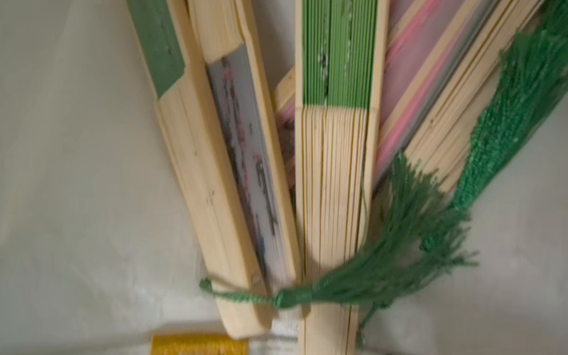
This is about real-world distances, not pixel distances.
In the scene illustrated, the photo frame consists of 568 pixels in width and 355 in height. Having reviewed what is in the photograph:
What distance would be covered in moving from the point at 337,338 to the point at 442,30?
11.7 cm

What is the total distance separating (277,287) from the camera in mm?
127

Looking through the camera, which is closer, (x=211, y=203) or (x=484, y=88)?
(x=484, y=88)

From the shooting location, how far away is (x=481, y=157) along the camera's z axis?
10.7 cm

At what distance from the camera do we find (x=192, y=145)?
5.54 inches

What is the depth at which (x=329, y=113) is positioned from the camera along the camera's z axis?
0.117 m

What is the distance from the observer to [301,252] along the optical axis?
12.5 cm

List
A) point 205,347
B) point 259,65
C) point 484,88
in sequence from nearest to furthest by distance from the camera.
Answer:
point 484,88 → point 259,65 → point 205,347

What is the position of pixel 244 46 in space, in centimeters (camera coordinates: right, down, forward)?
(-1.4, -4.7, 12.8)

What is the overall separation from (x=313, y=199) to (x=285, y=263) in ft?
0.086

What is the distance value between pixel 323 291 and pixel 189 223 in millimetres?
78

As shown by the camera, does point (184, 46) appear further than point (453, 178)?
Yes

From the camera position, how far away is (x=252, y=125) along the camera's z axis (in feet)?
0.420

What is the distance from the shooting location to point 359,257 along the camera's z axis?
11.6cm

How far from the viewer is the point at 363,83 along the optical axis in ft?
0.368

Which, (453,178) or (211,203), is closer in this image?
(453,178)

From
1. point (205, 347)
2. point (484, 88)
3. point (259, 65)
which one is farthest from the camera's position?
point (205, 347)

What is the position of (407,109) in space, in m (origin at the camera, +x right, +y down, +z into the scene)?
(0.045, -0.023, 0.111)

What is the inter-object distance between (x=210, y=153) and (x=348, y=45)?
0.221ft

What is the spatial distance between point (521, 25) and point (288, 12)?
0.089 metres

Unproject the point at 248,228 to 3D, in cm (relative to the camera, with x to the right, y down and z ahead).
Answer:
(-1.4, 2.0, 13.4)

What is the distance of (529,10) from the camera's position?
99mm

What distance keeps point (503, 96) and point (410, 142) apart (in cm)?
3.4
